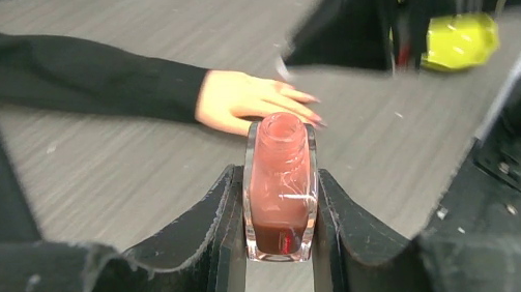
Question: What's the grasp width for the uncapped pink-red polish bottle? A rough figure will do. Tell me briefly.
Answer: Side to side, the width of the uncapped pink-red polish bottle is about 0.02 metres.

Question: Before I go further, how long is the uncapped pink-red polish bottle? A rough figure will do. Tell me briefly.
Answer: The longest measurement of the uncapped pink-red polish bottle is around 0.04 metres.

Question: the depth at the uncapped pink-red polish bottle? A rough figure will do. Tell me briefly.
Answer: The uncapped pink-red polish bottle appears at a camera distance of 0.11 metres.

